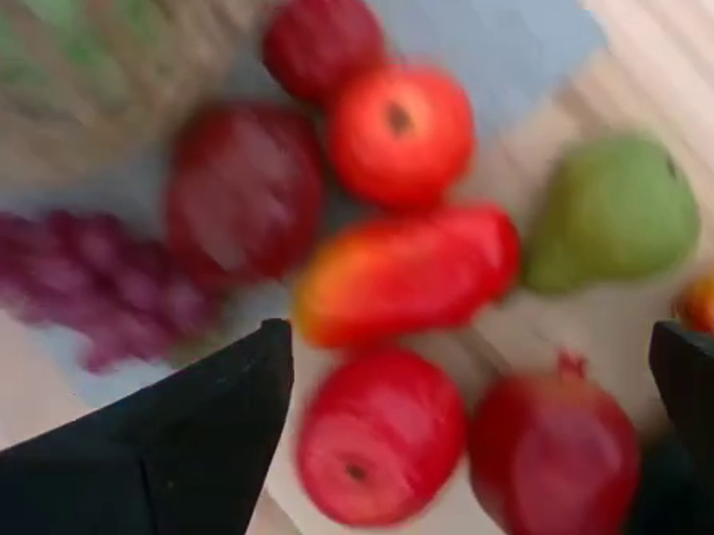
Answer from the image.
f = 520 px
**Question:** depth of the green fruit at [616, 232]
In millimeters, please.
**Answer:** 225

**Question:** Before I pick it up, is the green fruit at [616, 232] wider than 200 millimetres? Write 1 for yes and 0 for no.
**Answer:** 0

